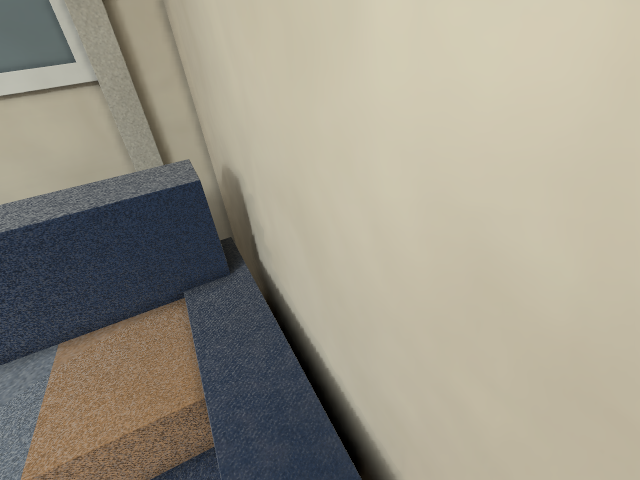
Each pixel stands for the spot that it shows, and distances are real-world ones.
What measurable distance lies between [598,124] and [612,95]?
10 mm

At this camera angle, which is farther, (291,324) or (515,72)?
(291,324)

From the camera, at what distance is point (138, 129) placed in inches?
48.41

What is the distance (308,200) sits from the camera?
0.449 meters

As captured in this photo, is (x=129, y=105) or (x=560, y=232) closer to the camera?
(x=560, y=232)

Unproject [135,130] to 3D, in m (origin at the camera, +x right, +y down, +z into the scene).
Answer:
(-0.666, -0.395, 1.227)

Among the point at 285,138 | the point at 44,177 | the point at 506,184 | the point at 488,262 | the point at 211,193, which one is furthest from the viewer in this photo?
the point at 211,193

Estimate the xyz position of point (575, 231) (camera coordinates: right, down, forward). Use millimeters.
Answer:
(109, -4, 145)

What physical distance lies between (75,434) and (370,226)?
2.213ft

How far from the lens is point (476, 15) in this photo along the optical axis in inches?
6.04

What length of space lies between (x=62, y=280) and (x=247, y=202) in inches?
17.91

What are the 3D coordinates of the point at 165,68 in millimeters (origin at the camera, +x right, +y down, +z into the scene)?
(-555, -616, 1221)

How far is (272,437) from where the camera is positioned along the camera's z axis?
54.0cm

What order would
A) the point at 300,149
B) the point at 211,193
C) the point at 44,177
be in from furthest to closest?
the point at 211,193 > the point at 44,177 > the point at 300,149

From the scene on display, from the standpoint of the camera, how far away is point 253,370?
656 mm

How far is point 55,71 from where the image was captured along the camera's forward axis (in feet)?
3.553

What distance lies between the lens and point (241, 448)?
53.2 cm

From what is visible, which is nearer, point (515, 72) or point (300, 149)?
point (515, 72)

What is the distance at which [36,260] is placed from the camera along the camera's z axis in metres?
0.726

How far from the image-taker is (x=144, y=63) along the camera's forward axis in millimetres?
1189

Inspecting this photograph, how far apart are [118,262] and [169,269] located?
114mm

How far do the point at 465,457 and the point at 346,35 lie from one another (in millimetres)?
357

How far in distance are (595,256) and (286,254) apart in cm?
57.1
